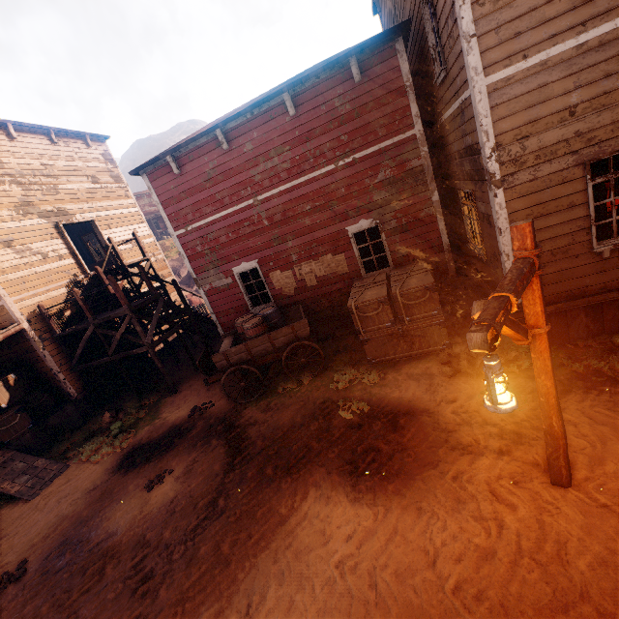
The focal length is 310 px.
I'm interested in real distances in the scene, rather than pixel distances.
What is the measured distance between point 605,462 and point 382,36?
29.3ft

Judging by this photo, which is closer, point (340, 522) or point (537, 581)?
point (537, 581)

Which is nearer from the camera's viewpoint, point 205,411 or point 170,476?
point 170,476

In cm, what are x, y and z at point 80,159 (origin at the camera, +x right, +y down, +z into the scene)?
(-1058, -695, 1431)

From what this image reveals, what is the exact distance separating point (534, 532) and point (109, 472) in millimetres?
9006

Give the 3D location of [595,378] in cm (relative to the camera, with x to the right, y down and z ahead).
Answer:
(478, 116, 517)

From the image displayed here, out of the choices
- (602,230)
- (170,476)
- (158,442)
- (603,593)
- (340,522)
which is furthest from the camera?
(158,442)

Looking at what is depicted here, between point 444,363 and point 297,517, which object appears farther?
point 444,363

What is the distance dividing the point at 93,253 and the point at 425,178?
62.4 feet

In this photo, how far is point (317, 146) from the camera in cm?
834

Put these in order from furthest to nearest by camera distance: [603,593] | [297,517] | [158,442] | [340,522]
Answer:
1. [158,442]
2. [297,517]
3. [340,522]
4. [603,593]

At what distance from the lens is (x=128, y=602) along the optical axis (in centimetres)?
456

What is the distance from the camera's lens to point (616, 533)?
3303 mm

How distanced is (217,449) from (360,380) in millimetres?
3742

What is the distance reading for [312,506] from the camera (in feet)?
16.1

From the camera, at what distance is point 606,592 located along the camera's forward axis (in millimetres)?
2932

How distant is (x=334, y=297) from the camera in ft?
32.4

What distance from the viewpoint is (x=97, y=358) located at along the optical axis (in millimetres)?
12609

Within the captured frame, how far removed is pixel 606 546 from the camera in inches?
127

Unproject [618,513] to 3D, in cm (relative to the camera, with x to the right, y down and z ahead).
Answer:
(344, 227, 345)

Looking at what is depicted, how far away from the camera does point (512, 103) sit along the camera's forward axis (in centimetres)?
487

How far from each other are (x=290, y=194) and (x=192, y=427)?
7093 millimetres

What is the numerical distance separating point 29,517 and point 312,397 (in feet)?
23.9
